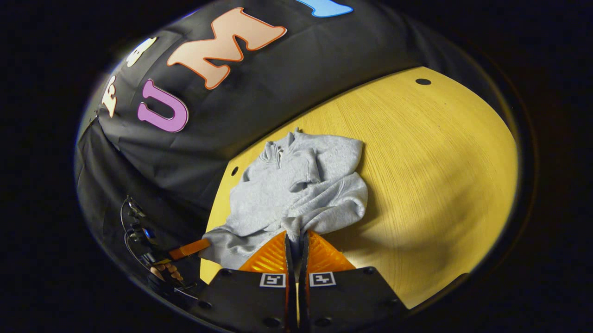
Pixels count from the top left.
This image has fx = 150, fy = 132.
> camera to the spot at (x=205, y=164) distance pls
72.0 cm.
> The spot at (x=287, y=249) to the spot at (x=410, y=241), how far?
18.6 cm.
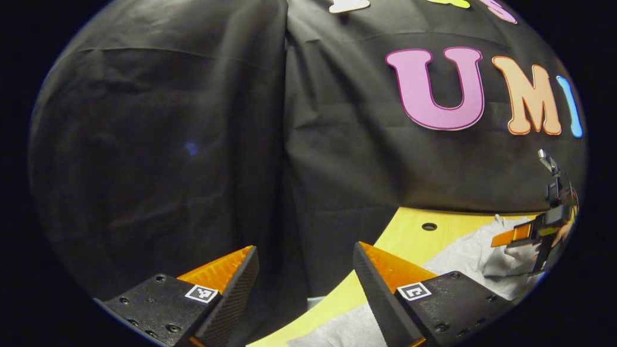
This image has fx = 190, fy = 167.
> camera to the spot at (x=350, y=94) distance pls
58.9 cm.
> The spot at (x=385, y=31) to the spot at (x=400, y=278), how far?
75.4 cm.
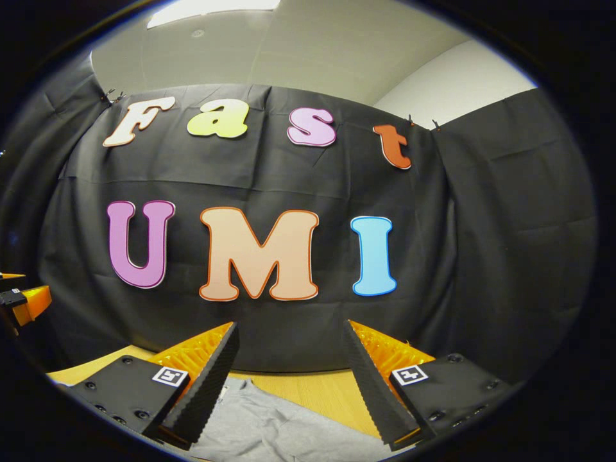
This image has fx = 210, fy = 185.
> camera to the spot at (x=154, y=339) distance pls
48.8 cm.
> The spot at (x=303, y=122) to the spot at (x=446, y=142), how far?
98.0 cm.
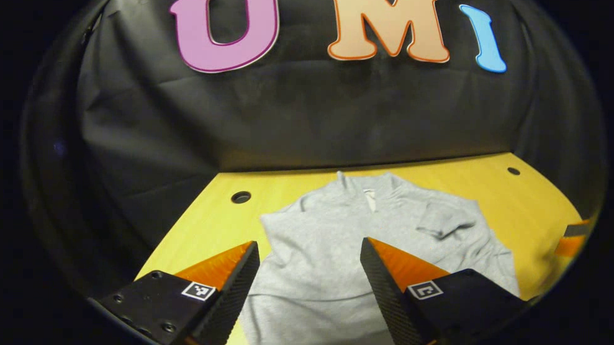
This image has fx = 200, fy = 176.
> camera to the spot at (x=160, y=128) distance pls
44.2 cm.
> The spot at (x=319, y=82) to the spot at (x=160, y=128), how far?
46.1 cm.
